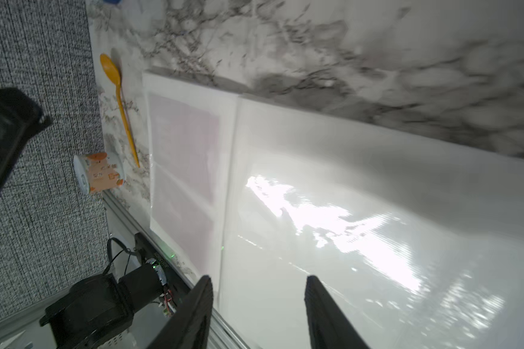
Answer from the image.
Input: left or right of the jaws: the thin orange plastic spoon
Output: left
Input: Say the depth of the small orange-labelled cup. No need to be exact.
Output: 39 centimetres
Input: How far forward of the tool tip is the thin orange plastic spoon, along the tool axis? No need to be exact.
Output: 31 centimetres
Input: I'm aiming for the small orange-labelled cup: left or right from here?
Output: left
